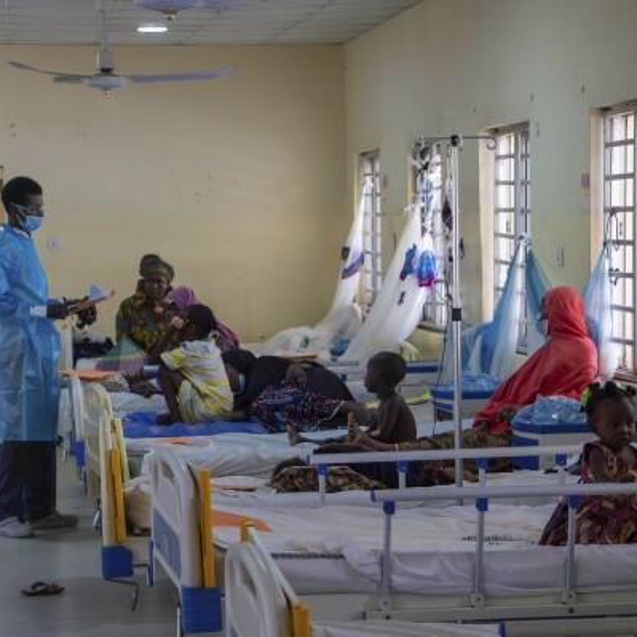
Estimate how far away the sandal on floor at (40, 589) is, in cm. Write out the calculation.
Opposite edges: (20, 590), (65, 588)
Actual size ≈ 18.7 cm
Size in the image = sqrt((65 - 20)^2 + (590 - 588)^2) = 45 px
Focal length ≈ 1430 px
Distance = focal length * actual size / size in the image = 1430 * 18.7 / 45 = 594.2 cm
